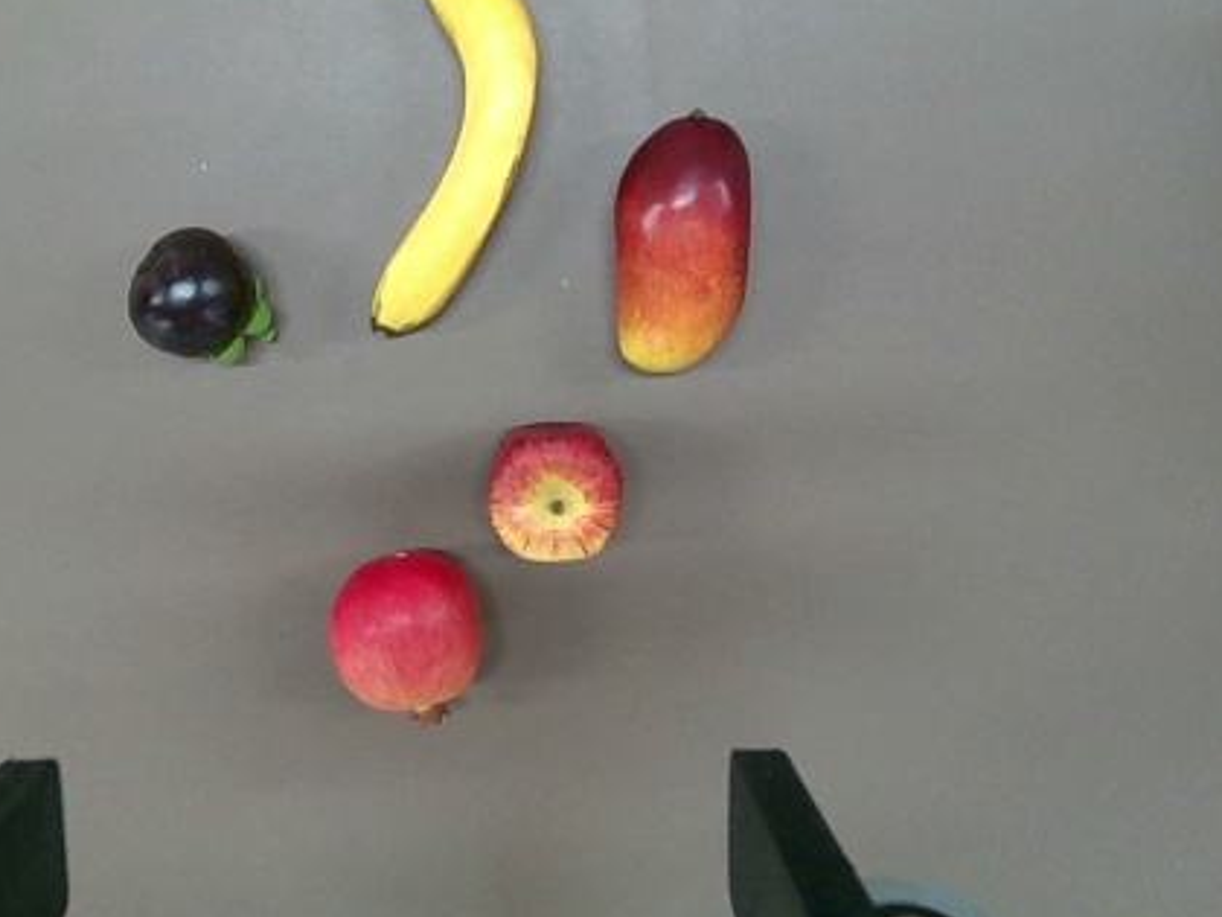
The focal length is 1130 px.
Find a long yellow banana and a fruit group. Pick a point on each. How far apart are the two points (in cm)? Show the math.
Long yellow banana: at (475, 4), depth ≈ 52.4 cm
Fruit group: at (554, 502), depth ≈ 52.6 cm
Offset in the image plane ≈ 23.4 cm
Depth offset = 52.6 - 52.4 = 0.2 cm
Distance = sqrt(offset in the image plane^2 + depth offset^2) = sqrt(23.4^2 + 0.2^2) = 23.4 cm
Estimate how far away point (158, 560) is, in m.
0.605
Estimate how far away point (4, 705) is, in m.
0.623
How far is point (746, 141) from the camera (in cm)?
55.3
